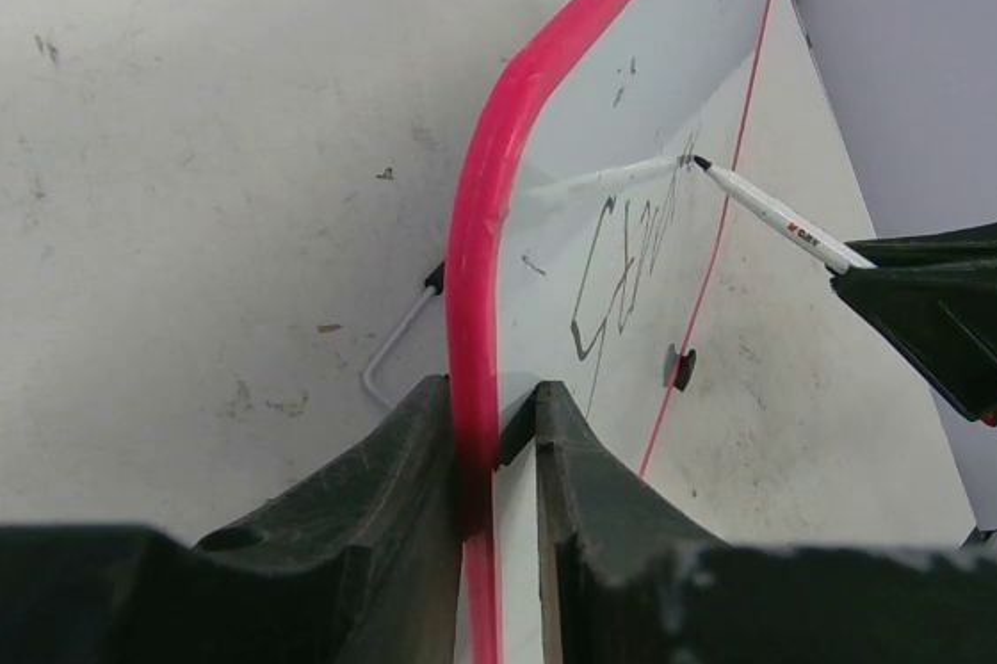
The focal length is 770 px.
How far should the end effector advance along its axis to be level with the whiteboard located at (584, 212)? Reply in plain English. Roughly 2.5 centimetres ahead of the tips.
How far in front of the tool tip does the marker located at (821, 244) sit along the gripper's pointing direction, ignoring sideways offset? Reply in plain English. Something like 13.0 centimetres.
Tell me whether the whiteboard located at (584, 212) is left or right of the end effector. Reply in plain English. For the whiteboard located at (584, 212), it's right.
